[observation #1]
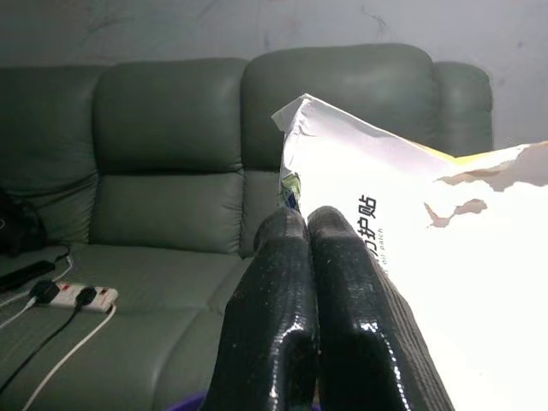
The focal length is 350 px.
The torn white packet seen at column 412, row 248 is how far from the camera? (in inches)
4.9
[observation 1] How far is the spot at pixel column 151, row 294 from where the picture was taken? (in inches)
32.4
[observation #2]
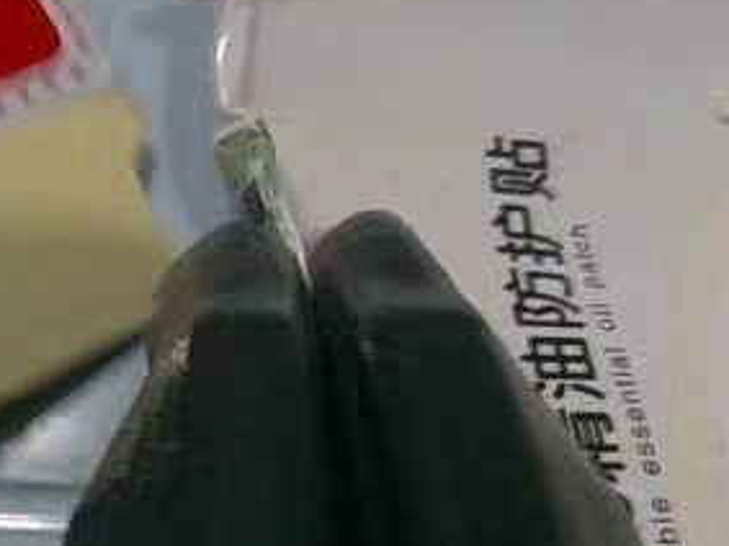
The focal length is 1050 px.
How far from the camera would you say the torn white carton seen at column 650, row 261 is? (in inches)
5.0
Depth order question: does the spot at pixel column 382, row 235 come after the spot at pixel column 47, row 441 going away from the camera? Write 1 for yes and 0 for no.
0
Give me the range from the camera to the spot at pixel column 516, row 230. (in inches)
4.9
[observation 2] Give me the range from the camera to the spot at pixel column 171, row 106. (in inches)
5.3
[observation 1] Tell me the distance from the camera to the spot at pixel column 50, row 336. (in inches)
27.7
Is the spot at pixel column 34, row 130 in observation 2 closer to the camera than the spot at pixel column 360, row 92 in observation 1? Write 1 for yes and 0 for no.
1
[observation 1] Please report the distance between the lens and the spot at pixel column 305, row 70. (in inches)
36.1
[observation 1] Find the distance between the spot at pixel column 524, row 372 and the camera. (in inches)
3.8
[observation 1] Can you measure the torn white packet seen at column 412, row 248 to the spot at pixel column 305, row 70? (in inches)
34.3
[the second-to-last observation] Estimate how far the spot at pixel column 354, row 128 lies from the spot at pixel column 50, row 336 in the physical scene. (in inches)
31.8
